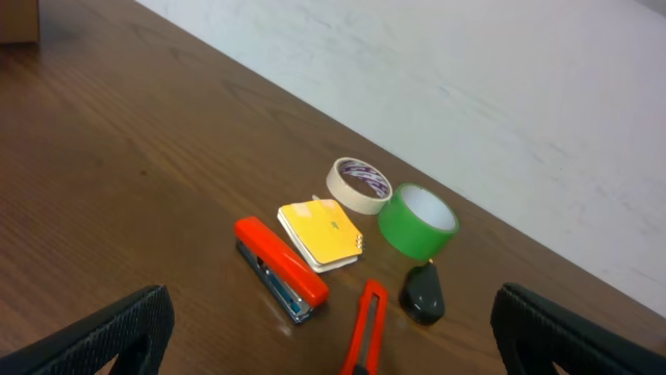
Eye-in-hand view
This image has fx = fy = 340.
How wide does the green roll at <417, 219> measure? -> Somewhere near 3.2in.
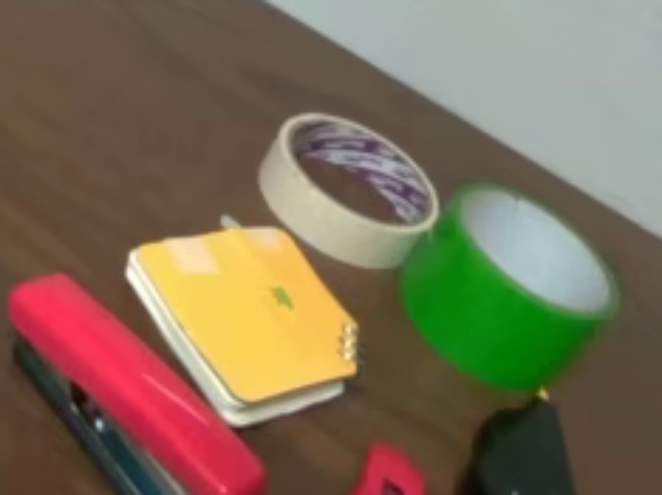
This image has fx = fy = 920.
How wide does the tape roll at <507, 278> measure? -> Somewhere near 3.1in.
